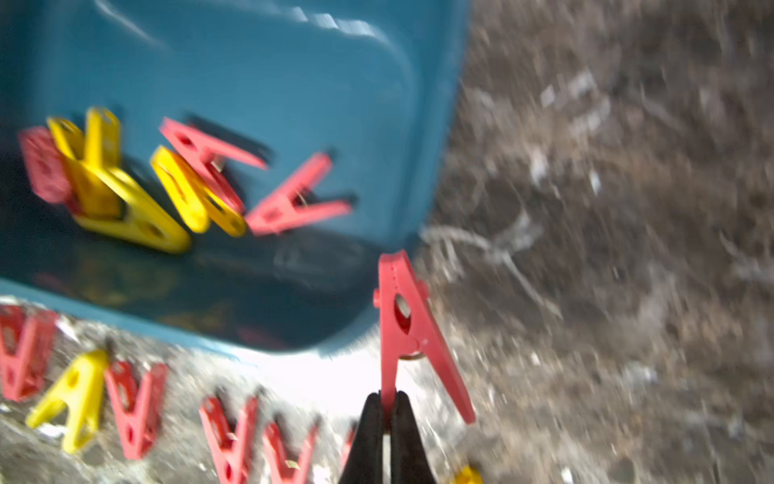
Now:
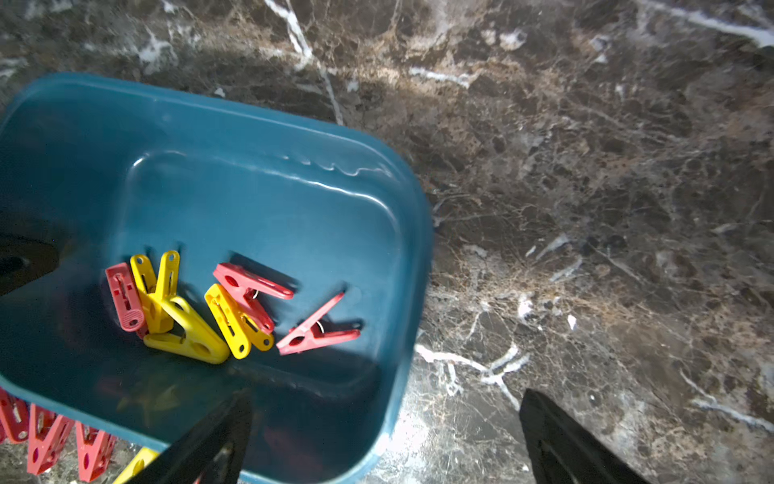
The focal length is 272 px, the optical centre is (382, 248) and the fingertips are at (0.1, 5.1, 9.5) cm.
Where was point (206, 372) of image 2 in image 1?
[163, 263]
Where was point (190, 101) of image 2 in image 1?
out of view
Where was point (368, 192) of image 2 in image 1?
[373, 28]
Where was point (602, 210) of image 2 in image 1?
[637, 40]
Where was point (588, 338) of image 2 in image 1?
[614, 203]
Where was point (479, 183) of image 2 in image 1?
[485, 10]
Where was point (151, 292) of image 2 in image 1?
[82, 158]
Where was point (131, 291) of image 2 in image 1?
[52, 155]
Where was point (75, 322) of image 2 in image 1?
out of view
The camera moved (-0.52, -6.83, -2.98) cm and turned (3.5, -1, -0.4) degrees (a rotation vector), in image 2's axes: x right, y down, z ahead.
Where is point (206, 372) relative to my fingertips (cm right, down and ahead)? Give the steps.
Same point in image 1: (163, 263)
Lens distortion: small, but non-square pixels can throw off triangulation
Estimated depth ≈ 18.7 cm
Right of the camera ≈ -12.2 cm
Down from the camera ≈ 7.9 cm
From the fingertips = (right, down, depth) − fingertips = (-12.2, 7.9, 18.7) − (0.1, 5.1, 9.5) = (-12.3, 2.8, 9.2) cm
Between the fingers? no
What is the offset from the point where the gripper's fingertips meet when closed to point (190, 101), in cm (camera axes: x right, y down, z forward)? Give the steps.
Same point in image 1: out of view, so can't triangulate
Estimated depth ≈ 13.2 cm
Right of the camera ≈ -9.3 cm
Down from the camera ≈ -6.7 cm
From the fingertips = (right, down, depth) − fingertips = (-9.3, -6.7, 13.2) − (0.1, 5.1, 9.5) = (-9.4, -11.8, 3.7) cm
Between the fingers? no
